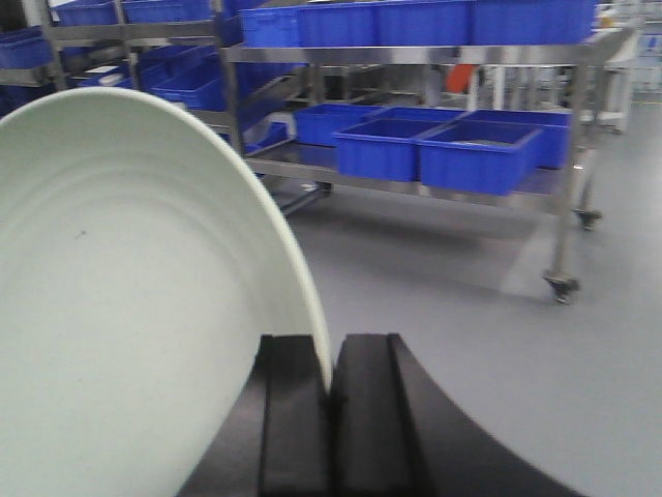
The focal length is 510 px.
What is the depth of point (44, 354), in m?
0.18
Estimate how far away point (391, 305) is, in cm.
194.1
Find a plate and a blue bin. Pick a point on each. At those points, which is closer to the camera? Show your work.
Plate: pixel (150, 259), depth ~ 17.0 cm
Blue bin: pixel (481, 157), depth ~ 183.9 cm
Comparison: 17.0 < 183.9
Closer to the camera: plate
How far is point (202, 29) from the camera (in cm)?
235.5
